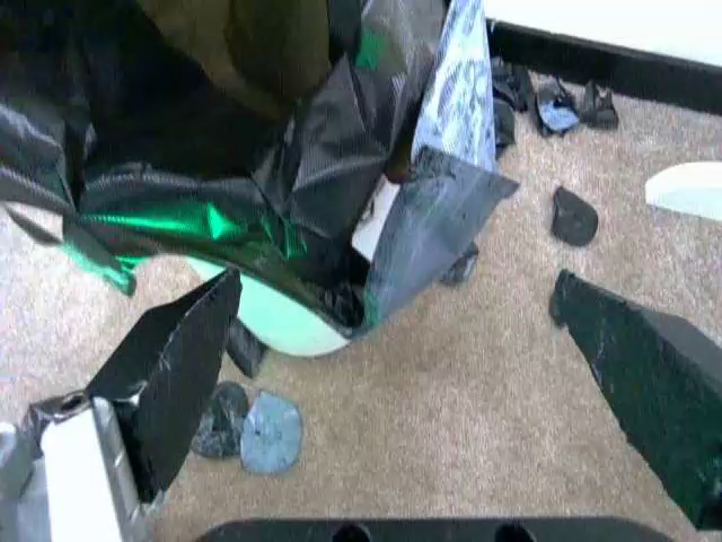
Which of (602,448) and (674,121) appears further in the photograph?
(674,121)

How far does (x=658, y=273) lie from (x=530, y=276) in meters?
0.156

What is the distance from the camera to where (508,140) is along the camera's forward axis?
20.16 inches

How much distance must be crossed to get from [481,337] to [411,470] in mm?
140

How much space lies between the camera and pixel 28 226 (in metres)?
0.477

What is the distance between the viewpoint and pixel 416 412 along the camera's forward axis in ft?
1.280

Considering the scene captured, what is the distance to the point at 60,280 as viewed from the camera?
1.472 feet

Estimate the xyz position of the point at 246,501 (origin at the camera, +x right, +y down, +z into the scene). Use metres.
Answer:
(-0.108, 0.167, 0.356)

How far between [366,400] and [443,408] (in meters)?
0.084

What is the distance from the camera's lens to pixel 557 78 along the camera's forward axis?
540 mm

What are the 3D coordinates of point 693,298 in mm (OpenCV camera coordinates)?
(399, 23, 432)

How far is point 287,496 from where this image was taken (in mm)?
357

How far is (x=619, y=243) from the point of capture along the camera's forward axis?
1.510 feet

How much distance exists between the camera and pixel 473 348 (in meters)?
0.418

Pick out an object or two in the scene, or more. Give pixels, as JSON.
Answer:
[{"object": "bag", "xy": [282, 169]}]

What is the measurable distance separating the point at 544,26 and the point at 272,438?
21.24 inches
